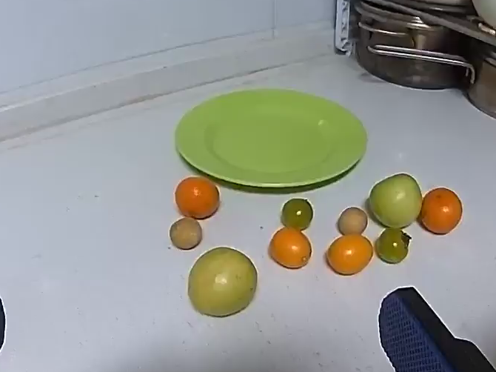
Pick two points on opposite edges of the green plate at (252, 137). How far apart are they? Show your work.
True size ≈ 21.9 cm
Edges: (175, 138), (366, 138)
Apparent size = 366 - 175 = 191 px
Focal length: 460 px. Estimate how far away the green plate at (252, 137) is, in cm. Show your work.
Depth = focal length × true size / apparent size = 460 × 21.9 / 191 = 52.7 cm
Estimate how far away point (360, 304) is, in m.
0.32
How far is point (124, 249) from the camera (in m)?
0.40
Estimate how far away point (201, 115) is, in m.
0.57
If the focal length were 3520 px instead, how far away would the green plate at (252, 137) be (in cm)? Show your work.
Depth = focal length × true size / apparent size = 3520 × 21.9 / 191 = 403.6 cm
